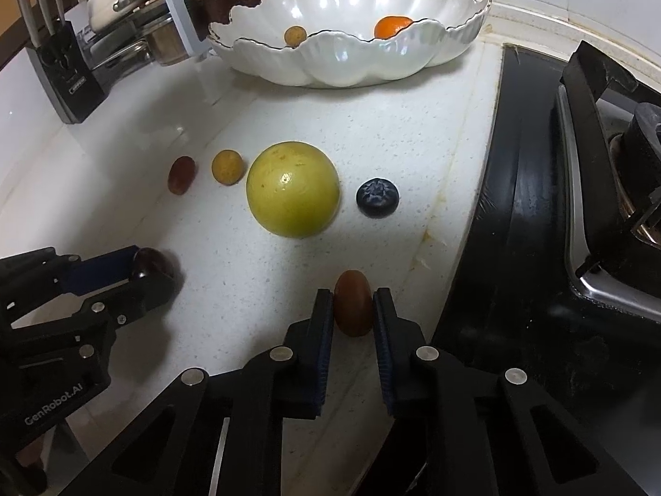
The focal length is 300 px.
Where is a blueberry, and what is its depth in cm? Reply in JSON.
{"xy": [378, 198], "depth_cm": 15.0}
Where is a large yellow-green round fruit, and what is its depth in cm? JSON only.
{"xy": [293, 189], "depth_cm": 12.8}
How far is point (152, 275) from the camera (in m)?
0.13
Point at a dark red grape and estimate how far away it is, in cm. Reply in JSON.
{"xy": [182, 174], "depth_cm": 18.6}
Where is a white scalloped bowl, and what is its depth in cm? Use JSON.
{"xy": [348, 64], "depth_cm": 18.1}
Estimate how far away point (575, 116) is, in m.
0.14
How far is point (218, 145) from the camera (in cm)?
21.8
